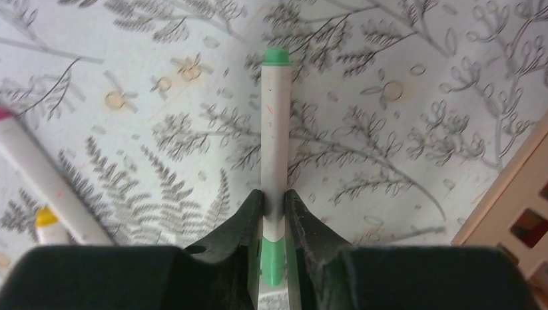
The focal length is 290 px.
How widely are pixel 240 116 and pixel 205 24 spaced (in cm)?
4.4

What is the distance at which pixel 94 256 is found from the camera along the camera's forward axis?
0.03 metres

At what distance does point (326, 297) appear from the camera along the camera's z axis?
4.7cm

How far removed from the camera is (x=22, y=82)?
0.469 feet

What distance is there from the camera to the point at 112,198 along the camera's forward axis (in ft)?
0.53

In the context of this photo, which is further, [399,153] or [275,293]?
[275,293]

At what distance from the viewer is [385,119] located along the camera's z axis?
0.454ft

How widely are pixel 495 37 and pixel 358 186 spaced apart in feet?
0.29

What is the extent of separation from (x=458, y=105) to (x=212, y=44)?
118 mm

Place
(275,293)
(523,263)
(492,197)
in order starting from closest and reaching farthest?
(523,263)
(492,197)
(275,293)

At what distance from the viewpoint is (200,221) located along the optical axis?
16.4cm

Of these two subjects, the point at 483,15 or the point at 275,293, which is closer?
the point at 483,15

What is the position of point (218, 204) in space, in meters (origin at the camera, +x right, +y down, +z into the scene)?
(-0.031, 0.028, 0.160)

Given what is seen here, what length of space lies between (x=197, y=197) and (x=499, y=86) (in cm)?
15.8

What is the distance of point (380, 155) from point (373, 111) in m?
0.02

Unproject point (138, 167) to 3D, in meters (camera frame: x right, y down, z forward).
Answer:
(-0.073, 0.007, 0.155)

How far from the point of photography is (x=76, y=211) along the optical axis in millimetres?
159

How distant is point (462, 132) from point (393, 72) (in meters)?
0.05

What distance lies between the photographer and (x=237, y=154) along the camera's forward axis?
5.86 inches

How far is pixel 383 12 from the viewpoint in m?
0.12

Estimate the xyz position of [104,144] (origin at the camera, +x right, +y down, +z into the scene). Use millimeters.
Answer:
(-89, -6, 151)

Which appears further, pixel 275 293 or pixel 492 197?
pixel 275 293

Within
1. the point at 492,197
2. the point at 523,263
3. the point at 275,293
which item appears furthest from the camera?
the point at 275,293
